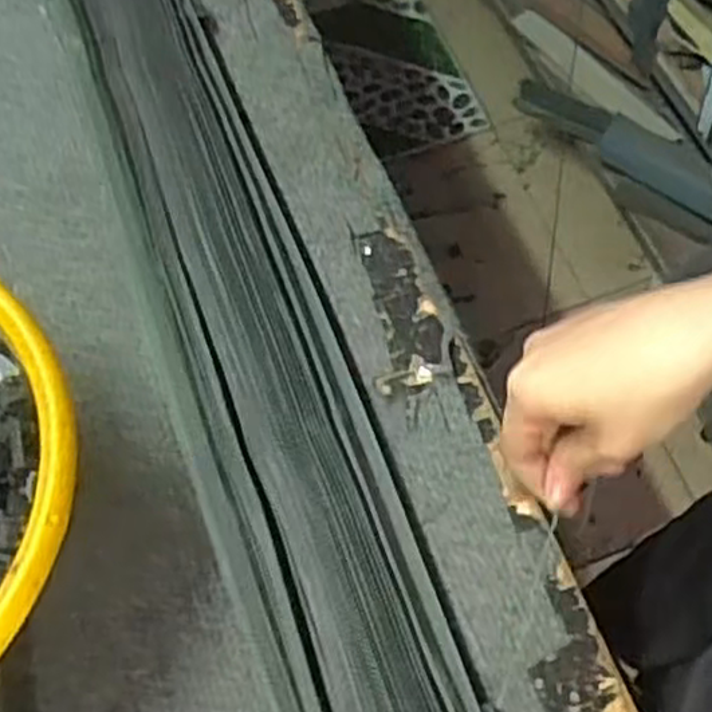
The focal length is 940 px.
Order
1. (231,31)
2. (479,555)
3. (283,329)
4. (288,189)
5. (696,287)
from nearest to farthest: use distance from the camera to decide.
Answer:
(696,287) → (479,555) → (283,329) → (288,189) → (231,31)

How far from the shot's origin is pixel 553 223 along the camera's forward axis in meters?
1.815

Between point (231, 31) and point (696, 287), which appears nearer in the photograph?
point (696, 287)

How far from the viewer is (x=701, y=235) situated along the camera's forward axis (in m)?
1.478

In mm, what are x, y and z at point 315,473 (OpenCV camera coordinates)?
(-17, 56, 449)

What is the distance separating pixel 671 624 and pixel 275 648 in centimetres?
19.2

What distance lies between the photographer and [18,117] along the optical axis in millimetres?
603

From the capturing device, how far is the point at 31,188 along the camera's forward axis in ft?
1.885

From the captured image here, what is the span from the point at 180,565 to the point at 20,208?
0.244m

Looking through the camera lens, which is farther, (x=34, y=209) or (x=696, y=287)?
(x=34, y=209)

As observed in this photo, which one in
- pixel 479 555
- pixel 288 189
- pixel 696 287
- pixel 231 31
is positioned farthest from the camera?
pixel 231 31

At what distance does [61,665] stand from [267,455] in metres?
0.127

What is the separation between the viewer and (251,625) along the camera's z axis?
0.430m

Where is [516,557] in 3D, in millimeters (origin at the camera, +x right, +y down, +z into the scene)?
(77, 95, 434)

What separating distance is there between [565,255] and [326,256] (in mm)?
1345

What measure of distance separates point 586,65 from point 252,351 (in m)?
1.374

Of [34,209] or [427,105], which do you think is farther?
[427,105]

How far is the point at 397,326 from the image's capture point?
0.503 metres

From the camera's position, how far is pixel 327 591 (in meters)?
0.423

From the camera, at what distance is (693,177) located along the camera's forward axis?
1486 mm

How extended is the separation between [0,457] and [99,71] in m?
0.297

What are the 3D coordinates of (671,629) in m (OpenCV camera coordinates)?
(0.156, 0.135, 0.444)

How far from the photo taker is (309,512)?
0.440 m
